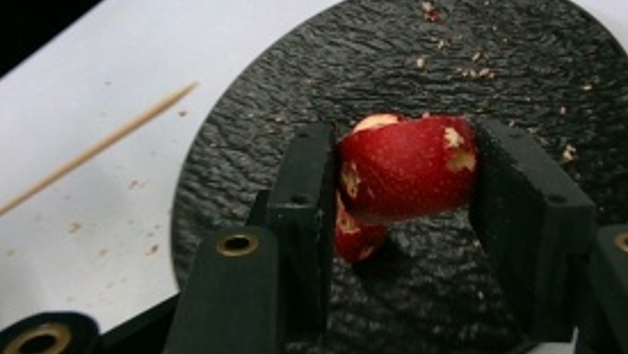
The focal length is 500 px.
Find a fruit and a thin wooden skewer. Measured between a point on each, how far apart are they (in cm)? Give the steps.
Fruit: pixel (407, 158), depth ≈ 9.1 cm
Thin wooden skewer: pixel (156, 110), depth ≈ 33.8 cm
Difference in the image plane ≈ 14.9 cm
Depth difference = 33.8 - 9.1 = 24.7 cm
Distance = sqrt(difference in the image plane^2 + depth difference^2) = sqrt(14.9^2 + 24.7^2) = 28.8 cm
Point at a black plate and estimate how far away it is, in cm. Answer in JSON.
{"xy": [471, 44], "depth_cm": 23.9}
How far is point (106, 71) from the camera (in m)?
0.40
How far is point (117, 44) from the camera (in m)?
0.43
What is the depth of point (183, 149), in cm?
29.9
